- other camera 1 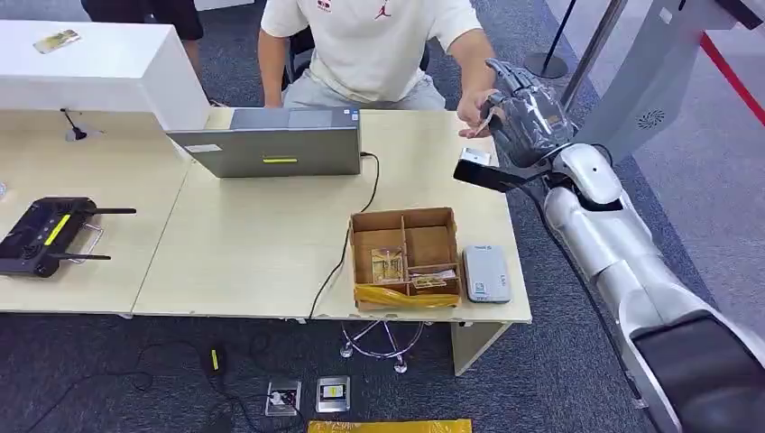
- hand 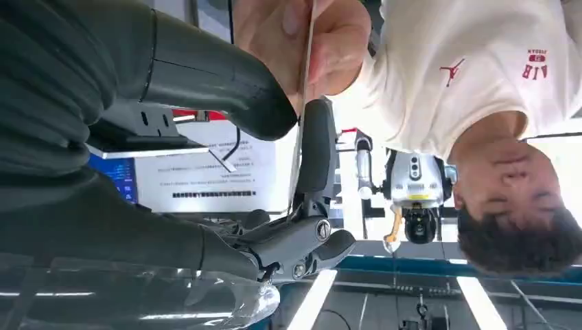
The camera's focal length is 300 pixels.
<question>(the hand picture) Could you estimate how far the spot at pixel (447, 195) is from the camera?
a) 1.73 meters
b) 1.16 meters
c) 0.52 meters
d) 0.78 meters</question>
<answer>a)</answer>
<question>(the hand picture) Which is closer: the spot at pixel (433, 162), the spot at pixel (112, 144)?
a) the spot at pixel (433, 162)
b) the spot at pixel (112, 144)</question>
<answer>b)</answer>
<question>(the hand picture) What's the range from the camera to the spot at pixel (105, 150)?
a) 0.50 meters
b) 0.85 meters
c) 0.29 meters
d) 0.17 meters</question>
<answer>b)</answer>
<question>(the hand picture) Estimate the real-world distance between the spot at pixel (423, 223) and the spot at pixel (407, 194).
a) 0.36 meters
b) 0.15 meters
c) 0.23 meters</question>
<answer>c)</answer>
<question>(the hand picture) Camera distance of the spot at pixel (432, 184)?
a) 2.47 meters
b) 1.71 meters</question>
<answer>b)</answer>
